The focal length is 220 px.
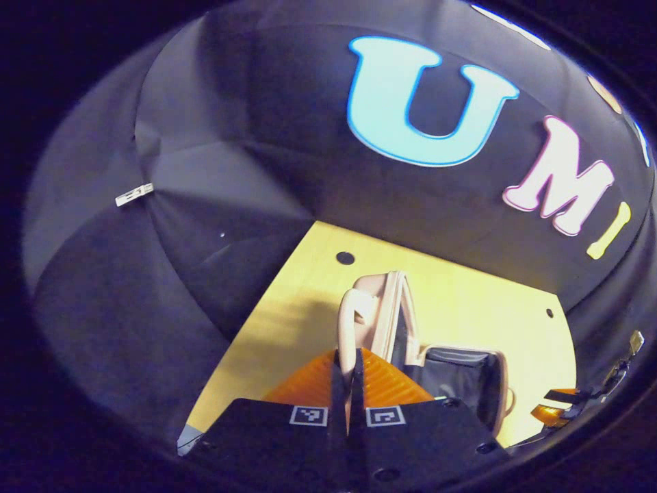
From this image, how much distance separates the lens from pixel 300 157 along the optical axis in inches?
16.38

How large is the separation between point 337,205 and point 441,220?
25.0cm

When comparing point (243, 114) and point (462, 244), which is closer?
point (243, 114)

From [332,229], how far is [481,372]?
0.545 metres

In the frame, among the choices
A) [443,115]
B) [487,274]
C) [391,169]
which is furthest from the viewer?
[487,274]

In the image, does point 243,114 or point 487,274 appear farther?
point 487,274

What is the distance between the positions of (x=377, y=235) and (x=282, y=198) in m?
0.266

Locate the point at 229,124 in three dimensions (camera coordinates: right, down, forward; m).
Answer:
(-0.207, -0.280, 0.347)

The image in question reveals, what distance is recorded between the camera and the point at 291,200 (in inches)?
21.16

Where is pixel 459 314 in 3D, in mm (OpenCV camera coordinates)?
(308, 184, 429)

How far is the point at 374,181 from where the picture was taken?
42.4 cm

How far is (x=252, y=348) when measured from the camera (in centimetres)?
34.0

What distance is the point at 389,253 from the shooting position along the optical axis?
0.563m

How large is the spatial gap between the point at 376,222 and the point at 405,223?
0.071 meters

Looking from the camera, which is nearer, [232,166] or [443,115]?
[443,115]

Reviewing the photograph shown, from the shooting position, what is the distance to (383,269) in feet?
1.707

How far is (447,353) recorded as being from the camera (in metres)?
0.307

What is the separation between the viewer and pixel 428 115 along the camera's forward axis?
0.866 feet

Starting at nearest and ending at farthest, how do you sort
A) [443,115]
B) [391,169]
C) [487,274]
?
[443,115] → [391,169] → [487,274]

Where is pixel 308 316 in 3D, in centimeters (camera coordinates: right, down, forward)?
(-4.0, 15.6, 40.9)

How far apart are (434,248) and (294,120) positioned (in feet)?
1.561

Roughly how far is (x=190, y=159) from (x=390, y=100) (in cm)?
38.6

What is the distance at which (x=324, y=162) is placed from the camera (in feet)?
1.358
